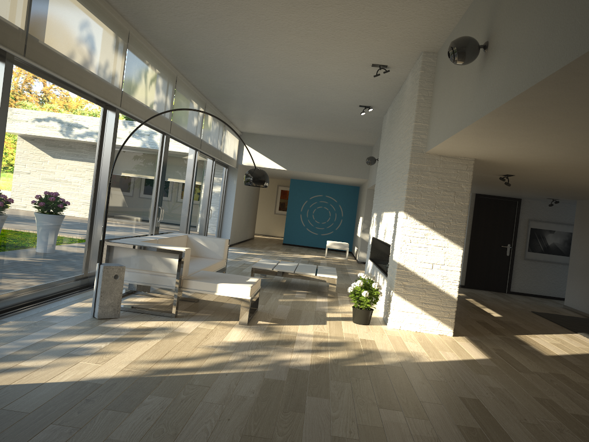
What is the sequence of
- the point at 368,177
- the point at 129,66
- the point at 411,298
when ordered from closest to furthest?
1. the point at 411,298
2. the point at 129,66
3. the point at 368,177

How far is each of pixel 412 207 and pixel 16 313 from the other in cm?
396

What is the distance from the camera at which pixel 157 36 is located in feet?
20.3

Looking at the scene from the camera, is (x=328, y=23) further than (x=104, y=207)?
No

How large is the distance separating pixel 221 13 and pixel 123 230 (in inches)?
119

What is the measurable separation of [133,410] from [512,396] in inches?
105

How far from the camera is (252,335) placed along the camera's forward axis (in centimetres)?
456

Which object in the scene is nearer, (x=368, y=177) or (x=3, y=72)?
(x=3, y=72)

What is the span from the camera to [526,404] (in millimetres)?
3577

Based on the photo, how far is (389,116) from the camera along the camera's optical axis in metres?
8.33

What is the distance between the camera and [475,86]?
3.80m

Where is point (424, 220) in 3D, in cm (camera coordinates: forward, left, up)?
(557, -142, -6)

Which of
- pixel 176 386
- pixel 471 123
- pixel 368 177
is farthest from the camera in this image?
pixel 368 177

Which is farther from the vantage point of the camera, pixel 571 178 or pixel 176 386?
pixel 571 178

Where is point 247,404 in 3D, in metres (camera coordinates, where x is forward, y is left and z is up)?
(2.97, 0.27, -1.11)

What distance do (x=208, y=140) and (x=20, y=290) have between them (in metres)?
6.01

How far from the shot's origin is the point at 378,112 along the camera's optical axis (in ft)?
29.5

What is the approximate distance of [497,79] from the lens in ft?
10.8

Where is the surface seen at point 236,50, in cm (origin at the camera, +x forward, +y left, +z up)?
(638, 73, 204)

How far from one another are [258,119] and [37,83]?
22.7 ft

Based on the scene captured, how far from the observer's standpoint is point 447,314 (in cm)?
555

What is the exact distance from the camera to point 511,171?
6292mm

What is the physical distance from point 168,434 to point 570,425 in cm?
252
